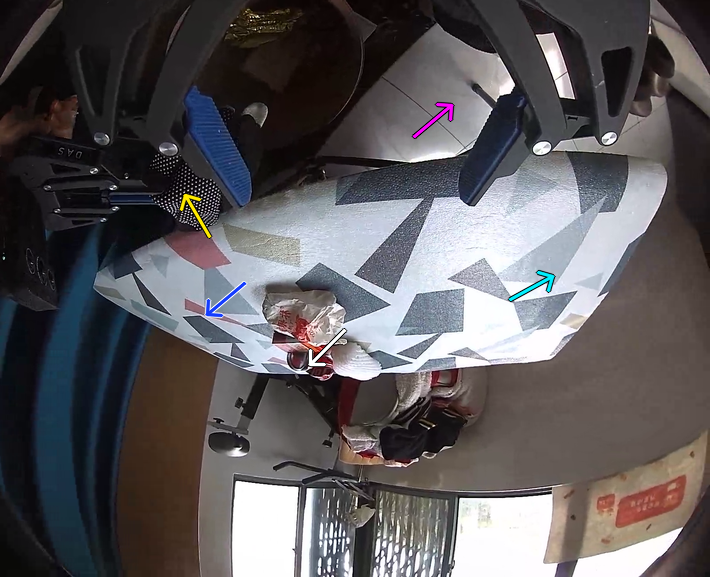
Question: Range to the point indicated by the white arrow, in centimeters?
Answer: 49.5

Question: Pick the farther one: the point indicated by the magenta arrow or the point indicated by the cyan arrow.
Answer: point indicated by the magenta arrow

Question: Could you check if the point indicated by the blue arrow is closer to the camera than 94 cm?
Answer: Yes.

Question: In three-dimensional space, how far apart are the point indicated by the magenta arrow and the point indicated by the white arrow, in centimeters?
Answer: 67.5

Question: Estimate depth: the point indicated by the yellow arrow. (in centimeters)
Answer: 18.4

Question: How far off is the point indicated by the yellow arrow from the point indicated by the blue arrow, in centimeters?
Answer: 32.0

